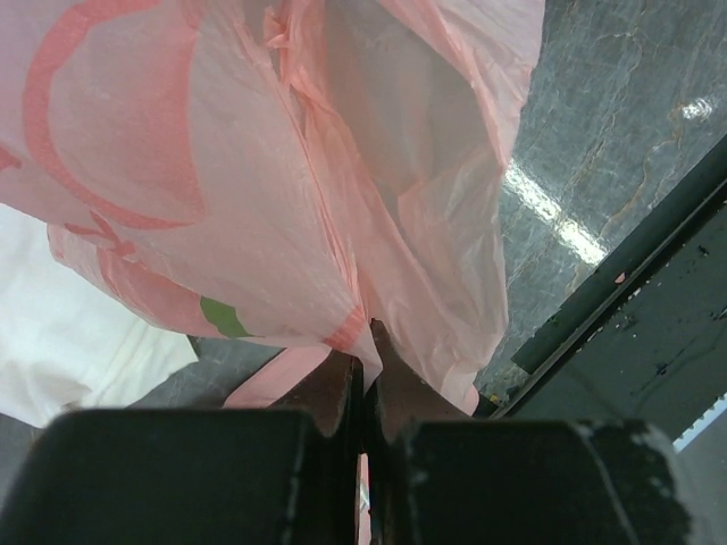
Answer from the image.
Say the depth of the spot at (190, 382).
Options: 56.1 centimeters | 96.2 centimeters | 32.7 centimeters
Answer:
32.7 centimeters
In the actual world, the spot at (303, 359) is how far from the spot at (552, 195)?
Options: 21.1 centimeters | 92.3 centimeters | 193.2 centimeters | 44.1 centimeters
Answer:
21.1 centimeters
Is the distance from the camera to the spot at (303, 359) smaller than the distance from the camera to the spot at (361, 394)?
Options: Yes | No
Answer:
No
